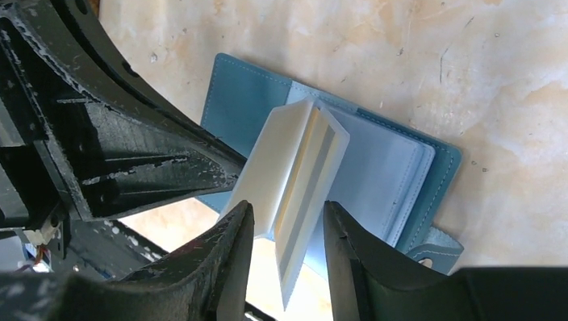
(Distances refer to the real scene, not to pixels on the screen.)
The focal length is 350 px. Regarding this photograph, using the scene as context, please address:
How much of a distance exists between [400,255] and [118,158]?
0.458ft

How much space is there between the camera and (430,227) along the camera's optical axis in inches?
6.69

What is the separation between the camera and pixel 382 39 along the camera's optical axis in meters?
0.17

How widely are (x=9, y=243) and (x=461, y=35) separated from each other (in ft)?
2.23

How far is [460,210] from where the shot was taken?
163 millimetres

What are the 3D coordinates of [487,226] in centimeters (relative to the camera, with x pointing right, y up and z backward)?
(9.4, -3.0, -15.7)

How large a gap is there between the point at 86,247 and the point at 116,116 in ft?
1.02

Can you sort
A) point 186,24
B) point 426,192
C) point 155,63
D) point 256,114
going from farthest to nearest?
point 155,63
point 186,24
point 256,114
point 426,192

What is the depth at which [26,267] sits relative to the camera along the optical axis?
0.52 meters

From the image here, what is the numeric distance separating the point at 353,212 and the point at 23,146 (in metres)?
0.15

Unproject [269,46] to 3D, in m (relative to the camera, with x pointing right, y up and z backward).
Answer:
(-0.009, 0.071, -0.217)

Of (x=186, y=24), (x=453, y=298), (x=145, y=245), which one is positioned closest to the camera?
(x=453, y=298)

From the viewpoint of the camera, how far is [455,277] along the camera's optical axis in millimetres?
38

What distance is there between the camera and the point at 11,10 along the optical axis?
12.1 centimetres

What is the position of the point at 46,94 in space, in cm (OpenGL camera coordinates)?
(-9.4, 2.6, -14.1)

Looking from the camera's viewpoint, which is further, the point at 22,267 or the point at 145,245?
the point at 22,267

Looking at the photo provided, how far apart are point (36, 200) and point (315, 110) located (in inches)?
5.16

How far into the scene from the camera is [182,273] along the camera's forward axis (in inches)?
2.92

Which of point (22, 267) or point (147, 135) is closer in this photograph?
point (147, 135)

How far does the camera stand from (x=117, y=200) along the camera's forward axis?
180 millimetres

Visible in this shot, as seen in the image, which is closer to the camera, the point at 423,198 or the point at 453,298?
the point at 453,298

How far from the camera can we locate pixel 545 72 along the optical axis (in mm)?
136

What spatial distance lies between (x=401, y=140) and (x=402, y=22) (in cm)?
5.8
